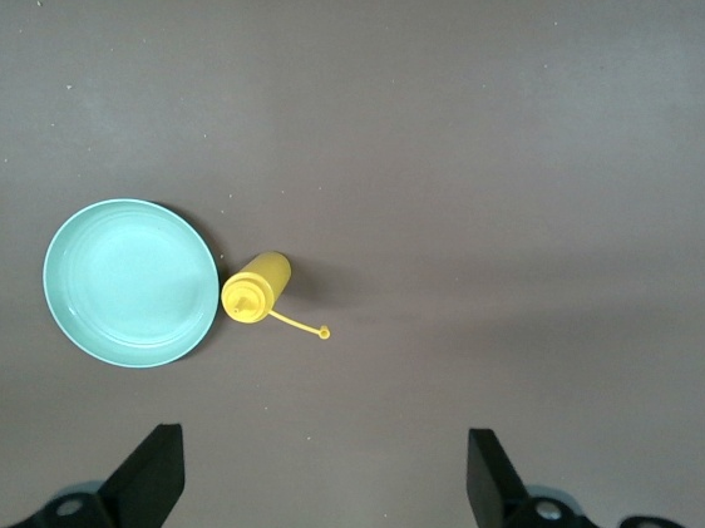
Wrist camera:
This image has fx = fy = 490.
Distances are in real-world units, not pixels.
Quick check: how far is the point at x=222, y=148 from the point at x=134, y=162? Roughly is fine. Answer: 102 mm
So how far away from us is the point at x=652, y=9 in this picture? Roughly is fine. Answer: 526 mm
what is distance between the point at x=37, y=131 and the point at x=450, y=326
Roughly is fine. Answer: 529 mm
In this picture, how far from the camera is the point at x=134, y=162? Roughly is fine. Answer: 555 mm
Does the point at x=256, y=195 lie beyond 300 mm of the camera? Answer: yes
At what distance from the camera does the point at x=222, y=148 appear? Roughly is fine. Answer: 552 mm
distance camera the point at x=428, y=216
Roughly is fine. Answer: 567 mm
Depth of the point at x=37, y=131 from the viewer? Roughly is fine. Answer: 548 mm
